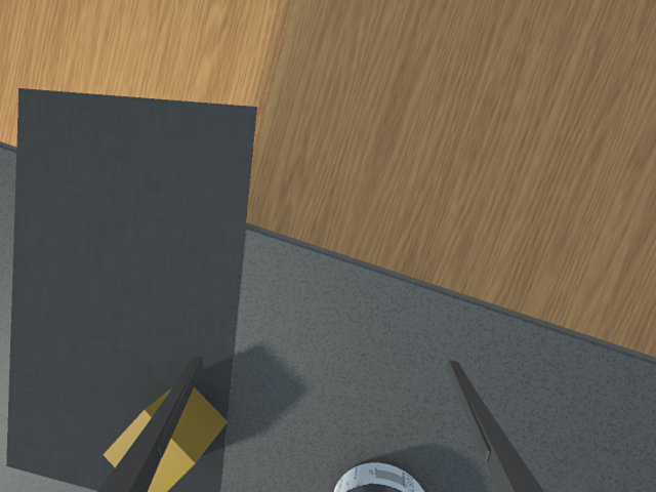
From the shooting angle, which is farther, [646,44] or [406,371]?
[646,44]

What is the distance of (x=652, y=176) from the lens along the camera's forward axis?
40.18 inches

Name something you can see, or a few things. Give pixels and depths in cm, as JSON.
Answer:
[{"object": "cube", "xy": [182, 443], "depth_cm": 28.7}]

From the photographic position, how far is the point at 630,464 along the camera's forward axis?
28.3cm

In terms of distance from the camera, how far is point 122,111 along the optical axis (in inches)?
13.05

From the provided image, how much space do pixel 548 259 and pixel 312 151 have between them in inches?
31.65

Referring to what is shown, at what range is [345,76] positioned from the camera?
1139mm

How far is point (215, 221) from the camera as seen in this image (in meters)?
0.325

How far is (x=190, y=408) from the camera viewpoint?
31.8 cm

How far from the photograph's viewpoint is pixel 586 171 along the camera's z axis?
3.436 ft

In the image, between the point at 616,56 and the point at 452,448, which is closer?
the point at 452,448

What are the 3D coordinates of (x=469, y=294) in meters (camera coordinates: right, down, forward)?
(0.446, 0.153, 1.129)

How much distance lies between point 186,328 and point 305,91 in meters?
1.010

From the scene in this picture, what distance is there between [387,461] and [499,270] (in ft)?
3.057

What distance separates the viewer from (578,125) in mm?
1041

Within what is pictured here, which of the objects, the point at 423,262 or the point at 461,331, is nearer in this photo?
the point at 461,331

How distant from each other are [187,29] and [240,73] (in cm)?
24.3

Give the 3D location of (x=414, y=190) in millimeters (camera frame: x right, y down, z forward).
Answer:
(273, -176, 1132)
